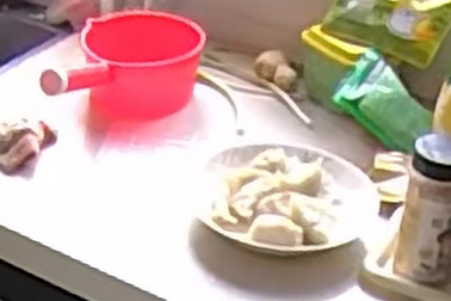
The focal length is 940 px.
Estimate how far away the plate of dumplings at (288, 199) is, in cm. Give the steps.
Opposite edges: (201, 188), (377, 213)
Physical span ≈ 20.7 cm
Span in the image = √((377 - 201)² + (213 - 188)²) = 178 px
Depth = focal length · physical span / span in the image = 940 · 20.7 / 178 = 109.3 cm
